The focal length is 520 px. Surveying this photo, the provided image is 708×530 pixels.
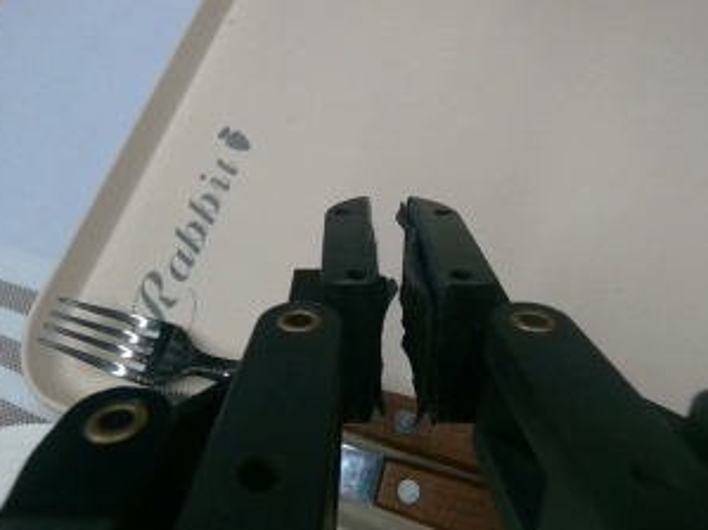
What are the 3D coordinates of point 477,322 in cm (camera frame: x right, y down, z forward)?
(1.9, 0.9, 8.1)

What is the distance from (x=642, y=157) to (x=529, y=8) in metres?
0.081

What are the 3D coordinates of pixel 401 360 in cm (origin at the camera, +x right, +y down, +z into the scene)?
(1.5, 2.9, 15.9)

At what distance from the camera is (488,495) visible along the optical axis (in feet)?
0.417

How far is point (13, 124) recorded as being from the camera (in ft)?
0.956

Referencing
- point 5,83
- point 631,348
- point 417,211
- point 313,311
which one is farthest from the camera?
point 5,83

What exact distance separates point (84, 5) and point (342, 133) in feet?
0.759

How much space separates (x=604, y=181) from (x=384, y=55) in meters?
0.105

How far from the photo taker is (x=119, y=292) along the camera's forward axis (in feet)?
0.682

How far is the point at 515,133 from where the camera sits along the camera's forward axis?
7.05 inches

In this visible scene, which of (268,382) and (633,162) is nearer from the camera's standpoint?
(268,382)

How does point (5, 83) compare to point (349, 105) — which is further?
point (5, 83)

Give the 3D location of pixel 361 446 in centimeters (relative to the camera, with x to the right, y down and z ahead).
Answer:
(0.2, 5.2, 14.9)

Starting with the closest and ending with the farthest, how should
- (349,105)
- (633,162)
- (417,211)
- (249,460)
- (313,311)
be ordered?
(249,460)
(313,311)
(417,211)
(633,162)
(349,105)

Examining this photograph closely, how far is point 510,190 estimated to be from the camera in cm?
17.1

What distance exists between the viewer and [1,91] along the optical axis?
311 millimetres

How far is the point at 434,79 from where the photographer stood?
0.201m

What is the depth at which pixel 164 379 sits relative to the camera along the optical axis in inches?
7.12

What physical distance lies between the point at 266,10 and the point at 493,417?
0.784 feet

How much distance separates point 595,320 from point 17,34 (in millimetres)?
384

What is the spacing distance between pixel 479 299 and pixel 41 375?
0.598 feet

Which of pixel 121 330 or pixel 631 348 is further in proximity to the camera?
pixel 121 330

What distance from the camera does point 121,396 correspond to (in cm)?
6.5
